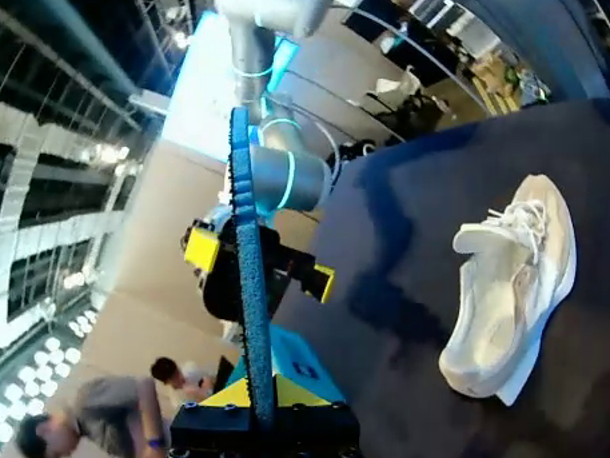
Operator: Where along the depth axis is the insole at (251, 262), counting from the camera?
Robot: 0.08 meters
Operator: In terms of distance to the camera, which is greater: the spot at (415, 148) or the spot at (108, 164)?
Robot: The spot at (108, 164)
Operator: In this picture, how far from the camera is the spot at (246, 50)?
Robot: 0.43 meters
Operator: What's the distance from my viewpoint to the spot at (178, 329)?
Robot: 2.44 meters
Operator: Work out how far the spot at (159, 204) is from the camera's viewpoint.
Robot: 2.26 meters
Operator: The spot at (163, 151) or the spot at (391, 202): which one is nearer the camera?
Robot: The spot at (391, 202)
